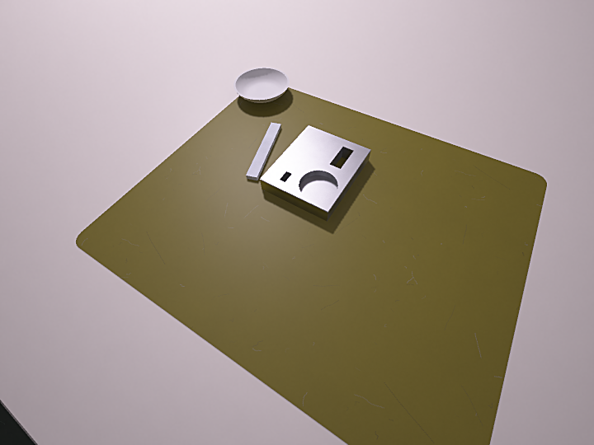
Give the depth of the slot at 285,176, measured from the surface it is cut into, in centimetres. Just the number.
1.2

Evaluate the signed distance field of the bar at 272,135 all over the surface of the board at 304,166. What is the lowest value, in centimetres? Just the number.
1.3

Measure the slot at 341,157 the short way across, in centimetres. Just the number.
1.5

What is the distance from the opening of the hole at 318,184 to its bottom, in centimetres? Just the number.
0.9

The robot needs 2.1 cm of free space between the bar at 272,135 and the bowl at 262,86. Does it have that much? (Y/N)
Y

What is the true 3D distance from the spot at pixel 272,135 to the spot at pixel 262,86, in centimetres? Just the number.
12.2

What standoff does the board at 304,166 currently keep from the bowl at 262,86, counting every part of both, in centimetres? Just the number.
8.0

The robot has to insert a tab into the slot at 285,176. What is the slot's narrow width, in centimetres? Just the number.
0.8

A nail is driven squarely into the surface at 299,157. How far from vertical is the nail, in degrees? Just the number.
0

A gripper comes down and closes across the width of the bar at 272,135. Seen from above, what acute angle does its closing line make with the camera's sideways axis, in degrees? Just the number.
18

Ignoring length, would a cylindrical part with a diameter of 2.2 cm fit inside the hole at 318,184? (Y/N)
Y

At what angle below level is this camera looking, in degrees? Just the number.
57

